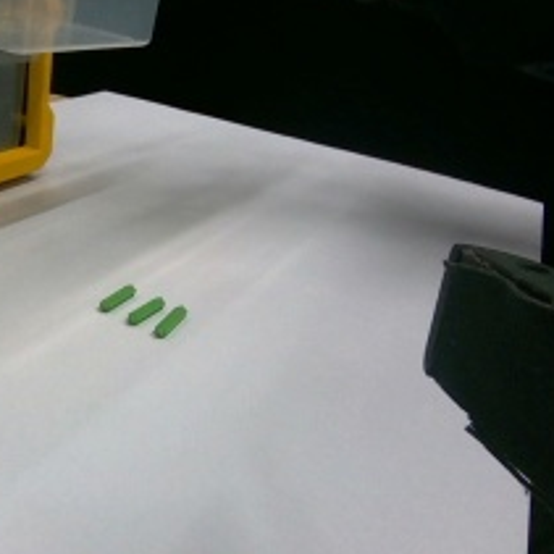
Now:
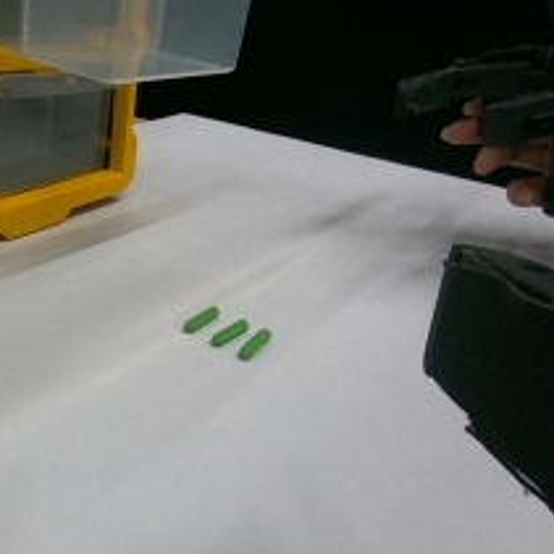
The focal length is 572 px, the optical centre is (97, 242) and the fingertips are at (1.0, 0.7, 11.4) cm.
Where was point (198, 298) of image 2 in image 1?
[115, 277]
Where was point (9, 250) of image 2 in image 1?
out of view
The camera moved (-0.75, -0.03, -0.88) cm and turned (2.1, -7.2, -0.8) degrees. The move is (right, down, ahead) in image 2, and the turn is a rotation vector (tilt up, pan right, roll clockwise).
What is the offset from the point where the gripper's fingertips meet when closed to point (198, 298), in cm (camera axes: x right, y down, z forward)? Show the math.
Match in image 1: (115, 277)
Lens distortion: small
With the camera's turn undone = (115, 277) rotated by (-2.1, 7.2, 0.8) degrees = (187, 299)
Parallax in x = 187 - 198 = -11 px
Pixels from centre = 187 - 97 = 90 px
Depth = (focal length * move right - pixels from centre * move ahead) / parallax = (572 * (-0.75) - 90 * (-0.88)) / (-11) = (-429 - (-79.2)) / (-11) = -349.8 / (-11) = 31.8 cm
Right of the camera = (x - centre x) * depth / focal length = (198 - 97) * 31.8 / 572 = 5.6 cm
Down from the camera = (y - centre y) * depth / focal length = (298 - 242) * 31.8 / 572 = 3.1 cm
From the fingertips = (right, down, depth) - fingertips = (5.6, 3.1, 31.8) - (1.0, 0.7, 11.4) = (4.6, 2.4, 20.4) cm
Between the fingers? no
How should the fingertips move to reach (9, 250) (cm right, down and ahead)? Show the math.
Match in image 1: out of view, so can't triangulate
Estimated depth ≈ 36.6 cm
Right of the camera = (x - centre x) * depth / focal length = (9 - 97) * 36.6 / 572 = -5.6 cm
Down from the camera = (y - centre y) * depth / focal length = (250 - 242) * 36.6 / 572 = 0.5 cm
From the fingertips = (right, down, depth) - fingertips = (-5.6, 0.5, 36.6) - (1.0, 0.7, 11.4) = (-6.6, -0.2, 25.2) cm
Between the fingers? no
